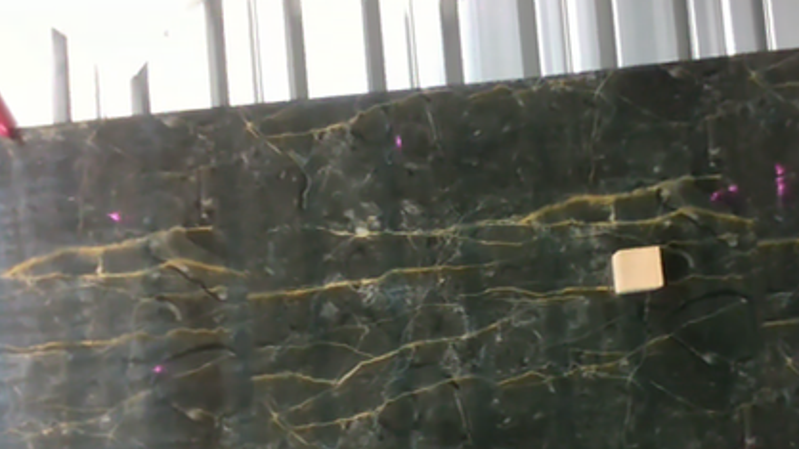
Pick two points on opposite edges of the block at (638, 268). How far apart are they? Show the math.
Physical span ~ 2.4 cm
Edges: (613, 272), (662, 266)
Span in pixels = sqrt((662 - 613)**2 + (272 - 266)**2) = 49 px
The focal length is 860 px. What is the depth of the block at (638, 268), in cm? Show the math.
Depth = focal length * physical span / span in pixels = 860 * 2.4 / 49 = 42.1 cm
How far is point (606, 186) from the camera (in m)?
0.44
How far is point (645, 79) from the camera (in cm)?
44.1
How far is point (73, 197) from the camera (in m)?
0.43
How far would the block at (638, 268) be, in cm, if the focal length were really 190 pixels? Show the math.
Depth = focal length * physical span / span in pixels = 190 * 2.4 / 49 = 9.3 cm
